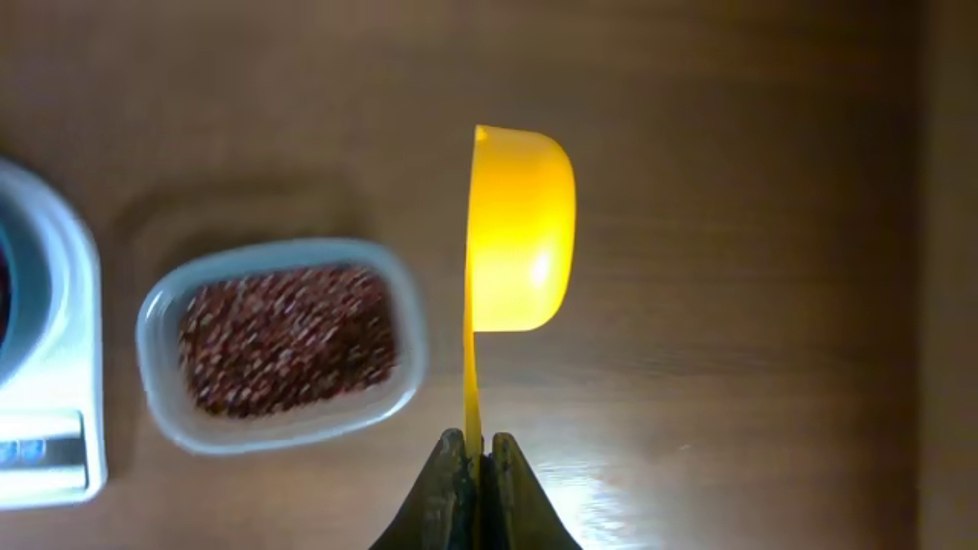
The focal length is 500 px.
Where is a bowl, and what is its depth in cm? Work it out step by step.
Pixel: (208, 434)
Edge pixels: (141, 368), (423, 319)
Size in the image = √((423 - 141)² + (368 - 319)²) = 286 px
True size ≈ 16.4 cm
Distance = focal length × true size / size in the image = 500 × 16.4 / 286 = 28.7 cm
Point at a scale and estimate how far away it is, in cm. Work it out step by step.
Pixel: (52, 436)
Edge pixels: (53, 193), (53, 504)
Size in the image = 504 - 193 = 311 px
True size ≈ 20.4 cm
Distance = focal length × true size / size in the image = 500 × 20.4 / 311 = 32.8 cm
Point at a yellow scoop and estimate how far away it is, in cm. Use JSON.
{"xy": [521, 196], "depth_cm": 12.3}
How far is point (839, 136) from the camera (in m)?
0.481
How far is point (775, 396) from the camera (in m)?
0.464
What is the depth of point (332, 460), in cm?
37.5
